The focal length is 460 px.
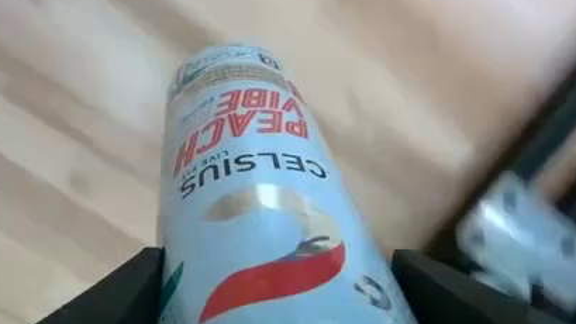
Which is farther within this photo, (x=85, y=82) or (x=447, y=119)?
(x=447, y=119)

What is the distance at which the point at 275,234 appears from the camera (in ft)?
0.273

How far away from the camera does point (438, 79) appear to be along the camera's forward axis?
289mm

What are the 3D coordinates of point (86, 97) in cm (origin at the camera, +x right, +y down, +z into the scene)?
(-11.8, -3.8, 26.1)

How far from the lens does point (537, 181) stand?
301 millimetres

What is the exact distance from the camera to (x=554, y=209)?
305mm

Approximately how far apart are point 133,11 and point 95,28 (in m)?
0.024

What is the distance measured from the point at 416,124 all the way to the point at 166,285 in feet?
0.768

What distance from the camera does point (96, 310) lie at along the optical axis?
70 mm

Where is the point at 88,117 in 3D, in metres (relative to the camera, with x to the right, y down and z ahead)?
(-0.118, -0.026, 0.263)

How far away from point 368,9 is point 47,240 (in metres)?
0.240

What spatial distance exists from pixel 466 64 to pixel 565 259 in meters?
0.138

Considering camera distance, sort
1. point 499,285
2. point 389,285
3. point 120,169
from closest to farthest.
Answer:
1. point 389,285
2. point 499,285
3. point 120,169

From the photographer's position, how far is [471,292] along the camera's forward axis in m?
0.083

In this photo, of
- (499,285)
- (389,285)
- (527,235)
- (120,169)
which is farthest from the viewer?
(527,235)

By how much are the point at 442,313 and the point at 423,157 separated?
221 mm

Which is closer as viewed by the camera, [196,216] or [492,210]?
[196,216]

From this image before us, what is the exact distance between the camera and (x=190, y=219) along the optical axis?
9.3 cm

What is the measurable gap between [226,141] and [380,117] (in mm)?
196

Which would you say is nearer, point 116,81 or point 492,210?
point 116,81

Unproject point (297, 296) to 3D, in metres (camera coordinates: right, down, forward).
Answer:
(0.001, 0.021, 0.072)

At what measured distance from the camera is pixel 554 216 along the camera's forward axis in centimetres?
29.4

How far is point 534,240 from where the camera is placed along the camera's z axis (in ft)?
0.964
